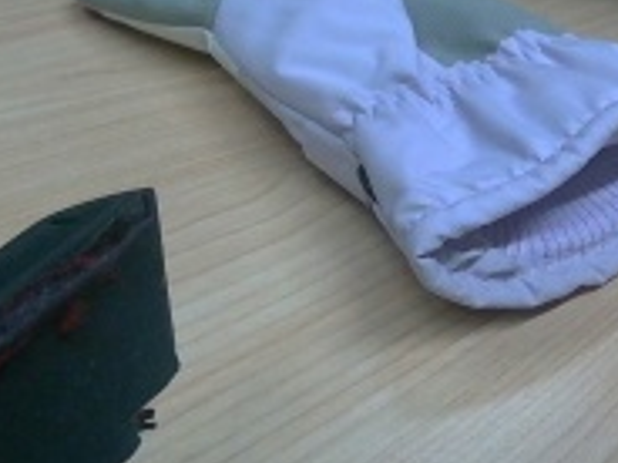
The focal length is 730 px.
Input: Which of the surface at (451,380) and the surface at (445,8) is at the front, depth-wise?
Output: The surface at (451,380)
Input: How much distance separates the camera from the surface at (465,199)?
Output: 15.6cm
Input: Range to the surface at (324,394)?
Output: 15.7cm
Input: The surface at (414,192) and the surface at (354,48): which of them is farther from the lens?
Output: The surface at (354,48)
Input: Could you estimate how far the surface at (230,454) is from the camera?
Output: 14.8cm
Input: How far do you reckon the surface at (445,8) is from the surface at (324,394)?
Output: 14.5cm
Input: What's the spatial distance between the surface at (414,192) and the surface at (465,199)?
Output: 1.1cm
